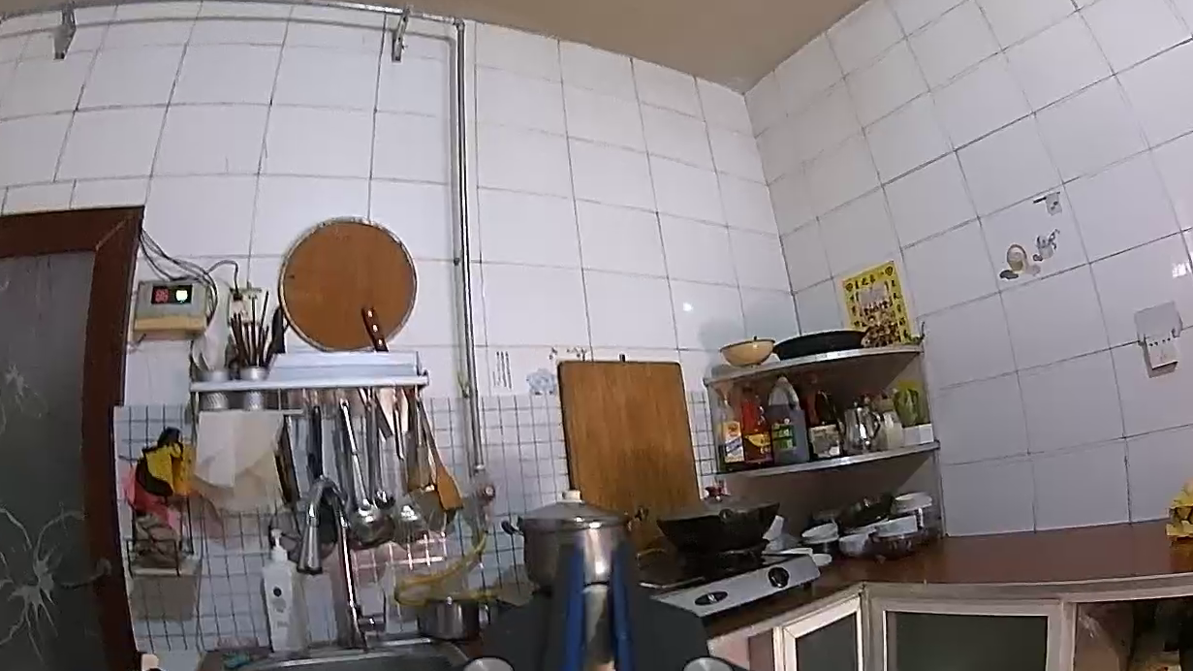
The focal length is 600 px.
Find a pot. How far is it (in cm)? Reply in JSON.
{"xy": [728, 525], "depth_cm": 137.6}
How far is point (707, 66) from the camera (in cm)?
225.8
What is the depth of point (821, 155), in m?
2.120
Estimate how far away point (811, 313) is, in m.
2.238
